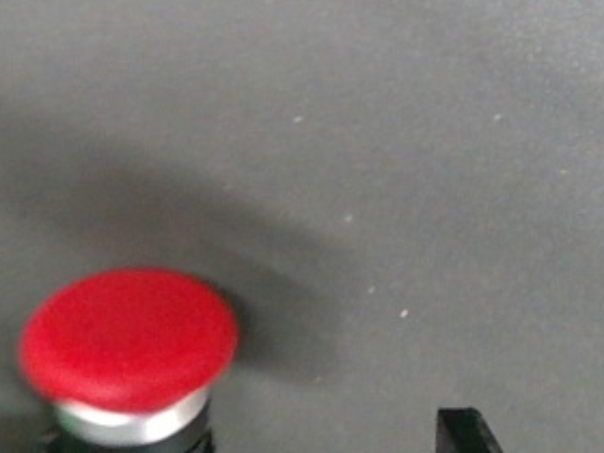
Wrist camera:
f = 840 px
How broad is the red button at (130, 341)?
4.0 cm

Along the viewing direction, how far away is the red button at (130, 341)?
15.0 cm

